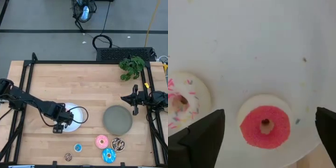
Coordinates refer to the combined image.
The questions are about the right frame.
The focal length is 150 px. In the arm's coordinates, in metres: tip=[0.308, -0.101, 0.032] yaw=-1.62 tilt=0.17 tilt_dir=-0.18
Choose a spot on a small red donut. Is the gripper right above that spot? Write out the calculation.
Small red donut: at (265, 127)
Where the gripper would land: (267, 107)
Offset right in the image ≈ -0.002 m
Offset up in the image ≈ -0.018 m
Image right, in the arm's axes = (cos(yaw), sin(yaw)) = (cos(-1.62), sin(-1.62)) = (-0.049, -0.999)
Image up, in the arm's axes = (-sin(yaw), cos(yaw)) = (0.999, -0.049)
Move = offset right × image right + offset up × image up = -0.002 × (-0.049, -0.999) + (-0.018) × (0.999, -0.049) = (-0.018, 0.003) m
Goal = tip + move = (0.308, -0.101) + (-0.018, 0.003) = (0.290, -0.098) m
Length of the move = √((-0.018)² + 0.003²) = 0.018 m
Lined up (within 0.02 m)? 0.018 < 0.02, so yes
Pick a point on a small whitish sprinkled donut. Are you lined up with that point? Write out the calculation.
Small whitish sprinkled donut: at (177, 99)
Where the gripper would land: (267, 107)
Offset right in the image ≈ -0.076 m
Offset up in the image ≈ 0.005 m
Image right, in the arm's axes = (cos(yaw), sin(yaw)) = (cos(-1.62), sin(-1.62)) = (-0.049, -0.999)
Image up, in the arm's axes = (-sin(yaw), cos(yaw)) = (0.999, -0.049)
Move = offset right × image right + offset up × image up = -0.076 × (-0.049, -0.999) + 0.005 × (0.999, -0.049) = (0.009, 0.076) m
Goal = tip + move = (0.308, -0.101) + (0.009, 0.076) = (0.317, -0.025) m
Length of the move = √(0.009² + 0.076²) = 0.077 m
Lined up (within 0.02 m)? 0.077 ≥ 0.02, so no
